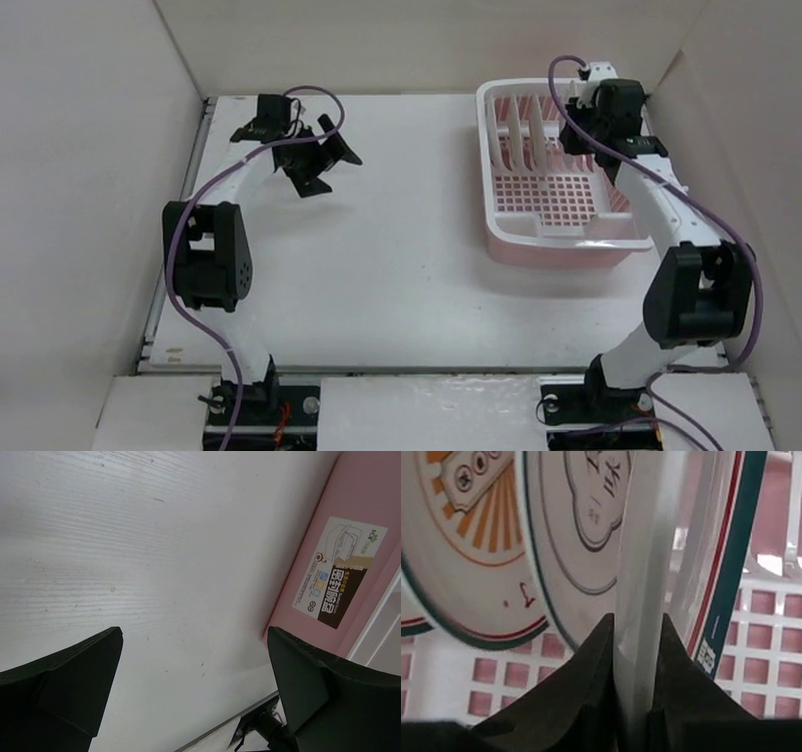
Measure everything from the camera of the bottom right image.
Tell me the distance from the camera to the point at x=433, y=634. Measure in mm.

325 mm

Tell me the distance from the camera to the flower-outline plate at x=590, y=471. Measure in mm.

227 mm

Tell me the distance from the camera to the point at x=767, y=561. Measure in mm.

304 mm

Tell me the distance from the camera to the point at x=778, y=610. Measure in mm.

305 mm

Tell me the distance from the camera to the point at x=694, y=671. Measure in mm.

100 mm

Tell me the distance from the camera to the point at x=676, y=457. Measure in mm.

93 mm

